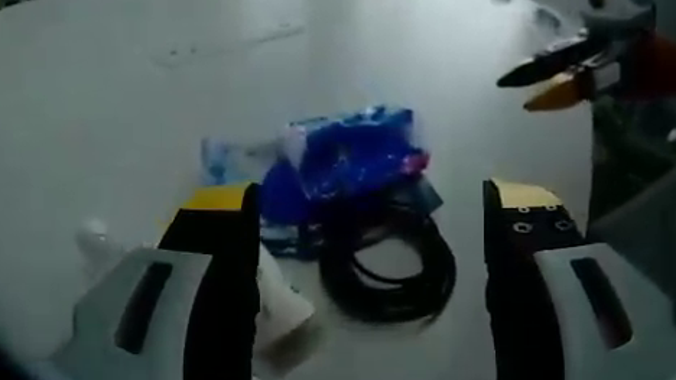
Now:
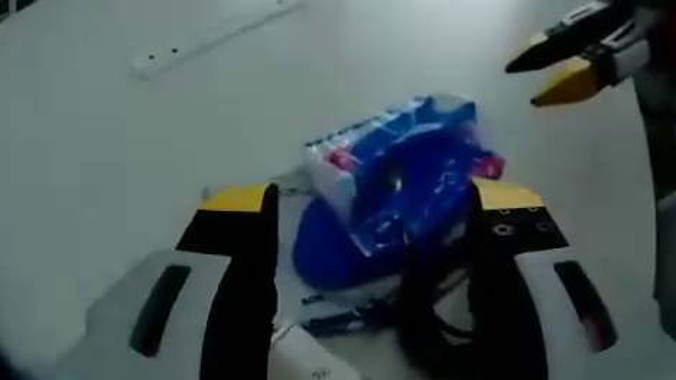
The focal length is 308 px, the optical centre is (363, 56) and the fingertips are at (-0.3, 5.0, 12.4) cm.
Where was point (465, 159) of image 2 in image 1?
[399, 150]
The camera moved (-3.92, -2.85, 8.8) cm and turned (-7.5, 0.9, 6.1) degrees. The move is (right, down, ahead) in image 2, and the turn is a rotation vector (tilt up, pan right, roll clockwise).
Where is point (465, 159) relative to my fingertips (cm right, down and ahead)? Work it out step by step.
Same point in image 1: (399, 150)
Lens distortion: too large to triangulate
Estimated depth ≈ 22.2 cm
Right of the camera ≈ 8.0 cm
Down from the camera ≈ 8.0 cm
From the fingertips = (right, down, depth) − fingertips = (8.0, 8.0, 22.2) − (-0.3, 5.0, 12.4) = (8.3, 3.0, 9.8) cm
If I closed now, would that point be between the fingertips? no
